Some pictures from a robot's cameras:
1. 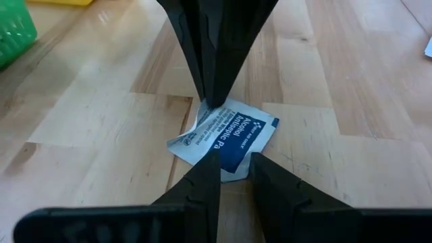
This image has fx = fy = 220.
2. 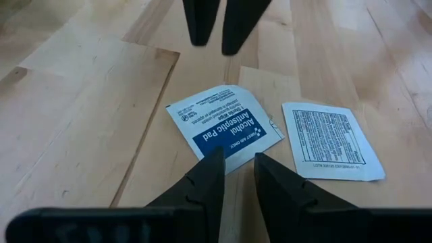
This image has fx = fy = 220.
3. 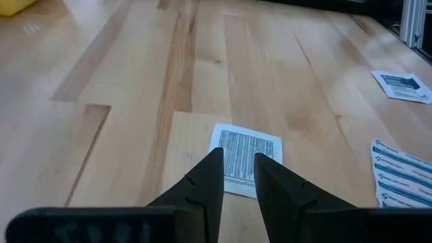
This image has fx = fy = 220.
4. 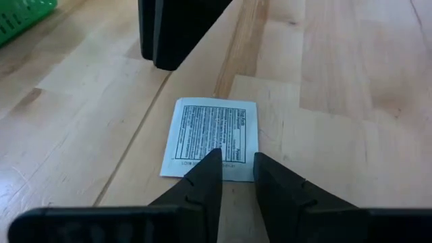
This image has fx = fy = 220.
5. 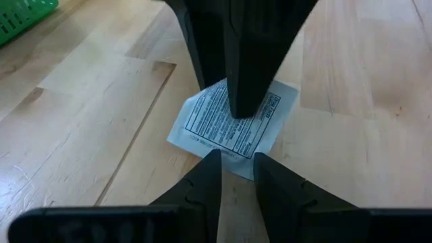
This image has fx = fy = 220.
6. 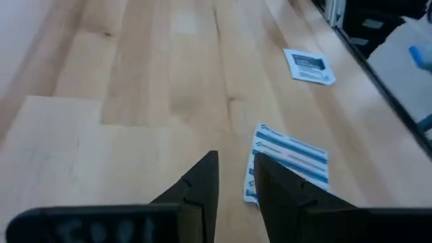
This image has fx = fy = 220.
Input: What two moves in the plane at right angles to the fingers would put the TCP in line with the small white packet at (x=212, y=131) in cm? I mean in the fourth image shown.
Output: Slide 1.3 cm to the left and 0.8 cm up.
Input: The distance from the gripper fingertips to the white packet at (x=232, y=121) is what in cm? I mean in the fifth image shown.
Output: Roughly 2.0 cm.
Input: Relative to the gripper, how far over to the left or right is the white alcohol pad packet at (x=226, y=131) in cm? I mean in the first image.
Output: My estimate is 0.6 cm to the left.
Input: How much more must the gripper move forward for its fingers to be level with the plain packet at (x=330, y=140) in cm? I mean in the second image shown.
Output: Around 1.2 cm forward.
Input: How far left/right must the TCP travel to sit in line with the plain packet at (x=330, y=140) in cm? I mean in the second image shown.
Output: About 5.1 cm to the right.
